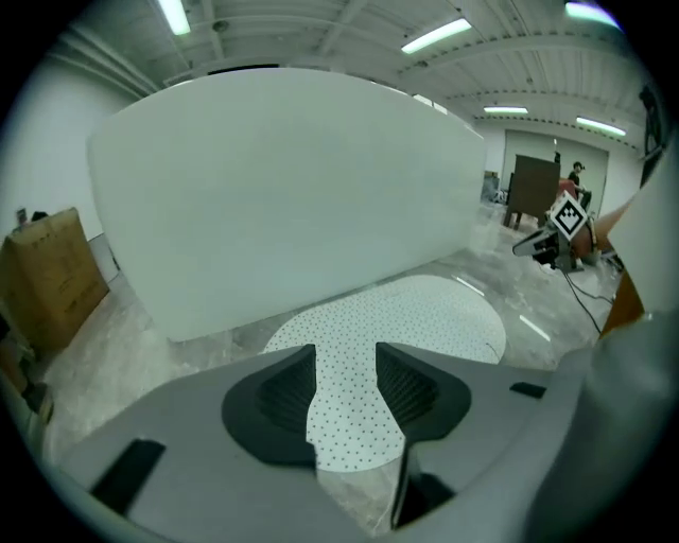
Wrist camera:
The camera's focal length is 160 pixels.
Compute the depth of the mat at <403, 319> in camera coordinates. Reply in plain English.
From the viewpoint of this photo, the mat at <403, 319> is 14.9 inches away.
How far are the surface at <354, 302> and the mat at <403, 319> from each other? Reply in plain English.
The distance of the surface at <354, 302> from the mat at <403, 319> is about 5.5 inches.
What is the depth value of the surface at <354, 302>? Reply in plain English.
Along the camera's viewing axis, the surface at <354, 302> is 17.3 inches out.
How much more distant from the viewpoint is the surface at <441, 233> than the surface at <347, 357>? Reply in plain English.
Along the optical axis, the surface at <441, 233> lies beyond the surface at <347, 357> by 10.9 inches.
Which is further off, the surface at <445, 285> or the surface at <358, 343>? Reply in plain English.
Between the surface at <445, 285> and the surface at <358, 343>, the greater distance from the camera belongs to the surface at <445, 285>.
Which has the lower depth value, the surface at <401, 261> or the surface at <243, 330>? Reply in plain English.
From the camera's viewpoint, the closer of the surface at <401, 261> and the surface at <243, 330> is the surface at <243, 330>.
